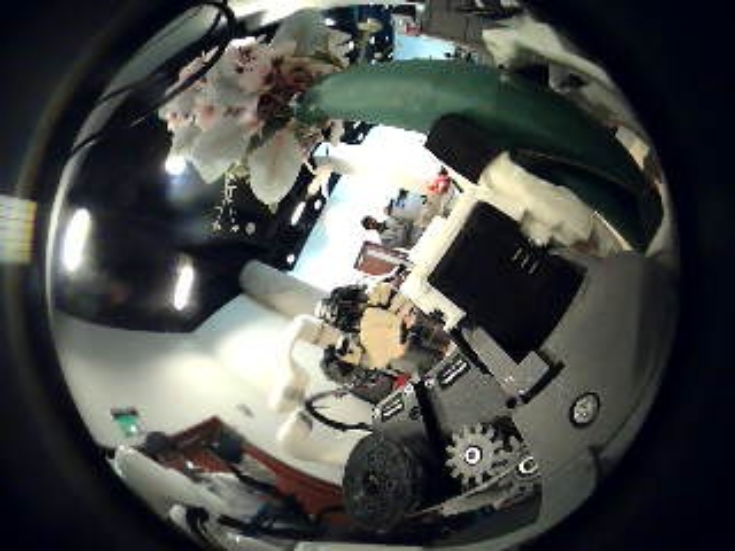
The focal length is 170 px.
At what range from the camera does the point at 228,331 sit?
7.576 ft

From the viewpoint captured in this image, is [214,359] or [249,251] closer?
[214,359]

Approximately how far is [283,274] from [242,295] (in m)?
1.25

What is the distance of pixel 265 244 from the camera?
11.248 feet

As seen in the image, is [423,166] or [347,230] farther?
[347,230]

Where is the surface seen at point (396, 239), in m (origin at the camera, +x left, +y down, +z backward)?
(-0.404, -0.375, -2.013)

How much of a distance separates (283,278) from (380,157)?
317.6cm

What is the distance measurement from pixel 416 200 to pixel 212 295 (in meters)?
5.09

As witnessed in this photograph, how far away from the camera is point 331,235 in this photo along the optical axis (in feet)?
15.07

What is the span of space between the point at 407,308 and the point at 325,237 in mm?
4525

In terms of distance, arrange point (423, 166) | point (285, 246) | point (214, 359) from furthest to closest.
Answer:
point (285, 246) > point (423, 166) > point (214, 359)

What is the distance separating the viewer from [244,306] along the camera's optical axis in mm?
2945

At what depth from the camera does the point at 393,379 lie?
2.12 metres

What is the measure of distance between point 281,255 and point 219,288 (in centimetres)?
168.0

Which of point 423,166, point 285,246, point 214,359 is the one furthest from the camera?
point 285,246

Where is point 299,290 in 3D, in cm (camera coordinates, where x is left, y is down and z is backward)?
(101.9, 31.0, -271.9)

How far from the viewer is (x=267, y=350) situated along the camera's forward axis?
228.3 centimetres

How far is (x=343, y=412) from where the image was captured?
177.3 centimetres

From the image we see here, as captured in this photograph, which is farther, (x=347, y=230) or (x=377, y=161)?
(x=347, y=230)

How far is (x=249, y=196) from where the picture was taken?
112.96 inches

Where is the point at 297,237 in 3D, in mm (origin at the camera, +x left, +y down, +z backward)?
(1736, -910, -4427)

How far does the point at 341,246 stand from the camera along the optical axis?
4.53 meters

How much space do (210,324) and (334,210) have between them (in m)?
4.06
